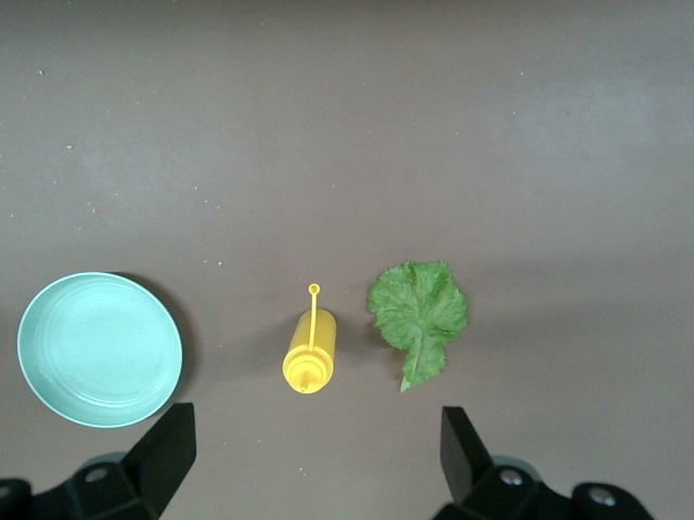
- the leaf sideways correction: Right by 9.9 cm.
- jaw tips to the leaf forward along the tool axis: 35.4 cm.
